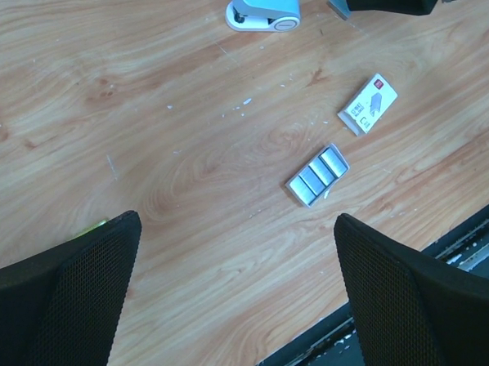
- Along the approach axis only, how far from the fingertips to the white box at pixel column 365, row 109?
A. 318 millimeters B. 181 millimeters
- B
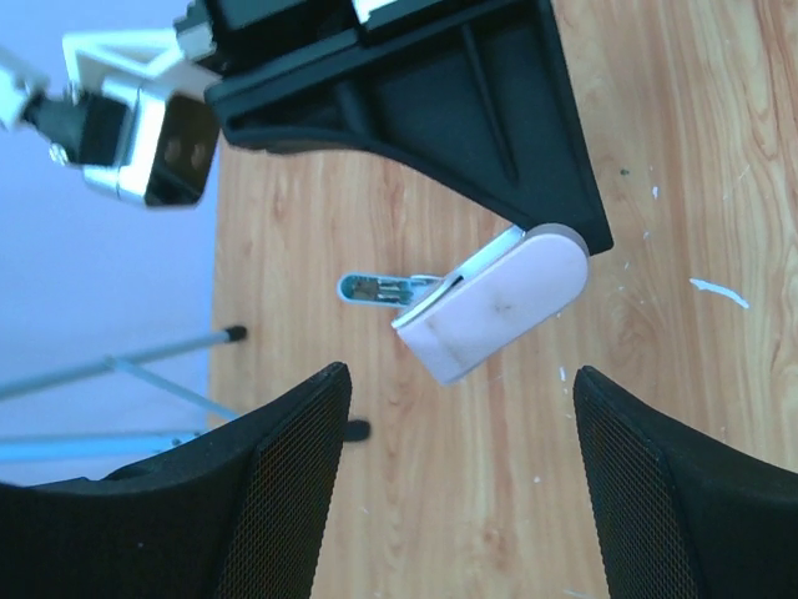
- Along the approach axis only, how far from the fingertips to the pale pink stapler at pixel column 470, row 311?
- 19 millimeters.
